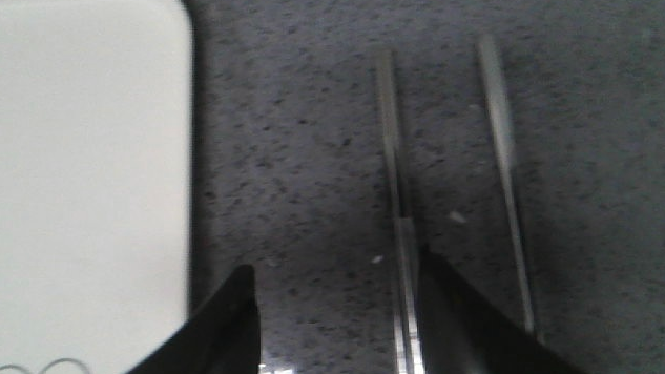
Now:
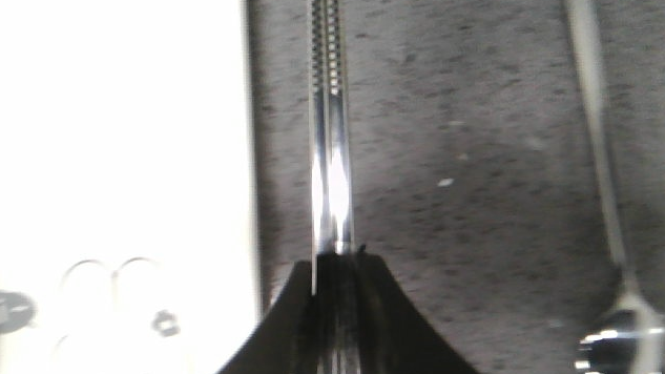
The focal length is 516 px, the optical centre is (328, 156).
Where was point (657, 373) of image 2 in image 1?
out of view
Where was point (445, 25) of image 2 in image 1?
[374, 112]
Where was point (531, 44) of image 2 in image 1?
[449, 128]
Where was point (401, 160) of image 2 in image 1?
[340, 238]
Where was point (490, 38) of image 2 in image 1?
[413, 123]
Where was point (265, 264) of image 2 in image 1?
hidden
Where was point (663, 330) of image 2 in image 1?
out of view
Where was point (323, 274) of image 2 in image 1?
on the gripper
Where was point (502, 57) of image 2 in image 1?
[426, 140]
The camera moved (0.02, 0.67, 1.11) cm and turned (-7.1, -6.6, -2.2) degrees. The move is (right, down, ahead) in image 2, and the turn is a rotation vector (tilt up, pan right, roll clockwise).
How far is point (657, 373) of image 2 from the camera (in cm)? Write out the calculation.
In image 1: out of view, so can't triangulate
Estimated depth ≈ 19.1 cm
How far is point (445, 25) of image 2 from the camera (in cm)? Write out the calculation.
In image 1: (374, 112)
Lens distortion: small
With the camera's turn undone = (374, 112) rotated by (7.1, 6.6, 2.2) degrees = (439, 48)
Shift in y = 48 - 25 = 23 px
Pixels from centre = 48 - 156 = -108 px
Depth = (focal length * move down - pixels from centre * move ahead) / shift = (516 * 0.67 - (-108) * 1.11) / 23 = (345.72 - (-119.88)) / 23 = 465.6 / 23 = 20.2 cm
